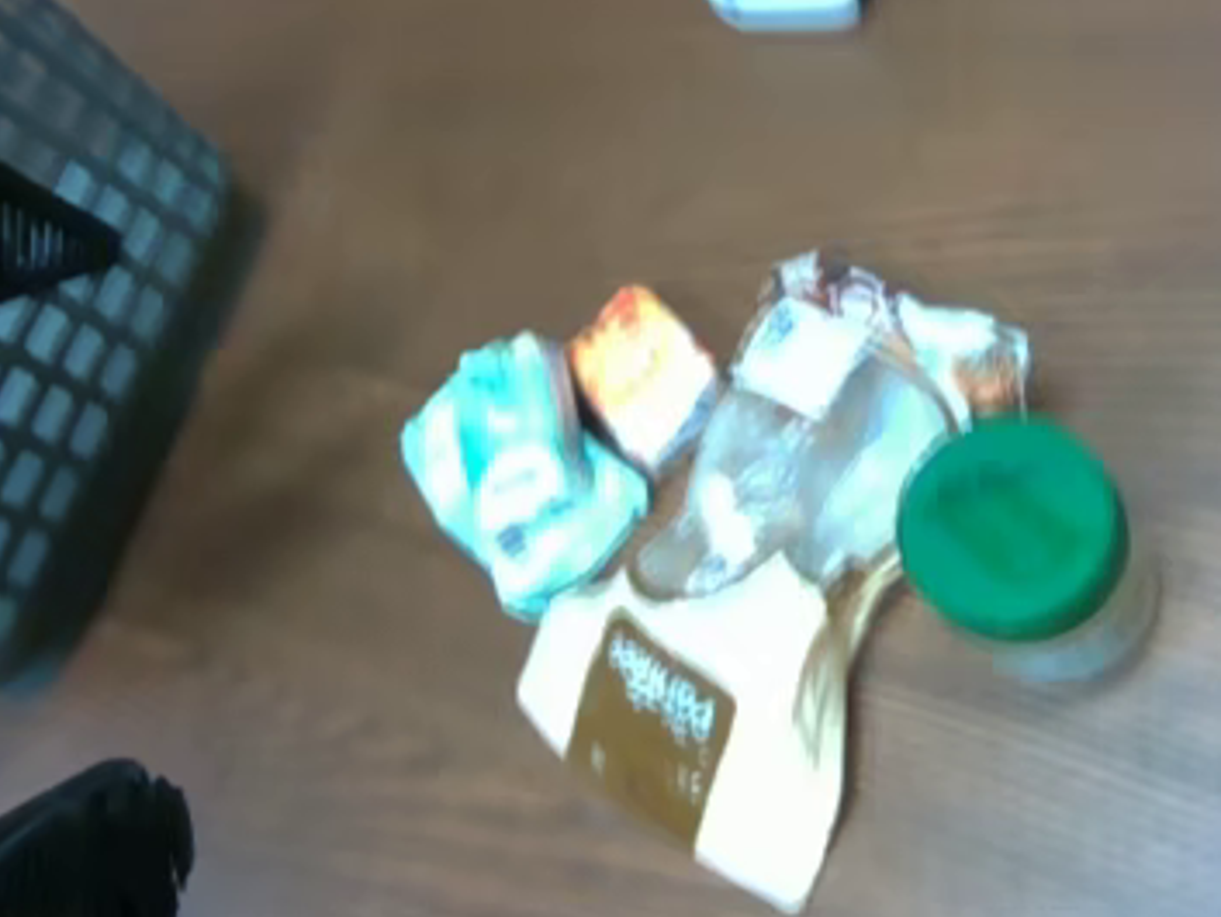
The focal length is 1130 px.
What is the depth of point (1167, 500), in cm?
39.3
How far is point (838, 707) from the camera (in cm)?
39.8
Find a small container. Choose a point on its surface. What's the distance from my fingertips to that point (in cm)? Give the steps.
Where the fingertips would meet: at (759, 825), depth ≈ 9.5 cm
Small container: at (1015, 534), depth ≈ 32.4 cm
Forward = object depth - fingertip depth = 32.4 - 9.5 = 22.9 cm
Right of the fingertips ≈ 7.3 cm
Down from the fingertips ≈ 0.0 cm
Distance = √(forward² + right² + down²) = √(22.9² + 7.3² + 0.0²) = 24.0 cm
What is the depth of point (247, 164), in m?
0.750
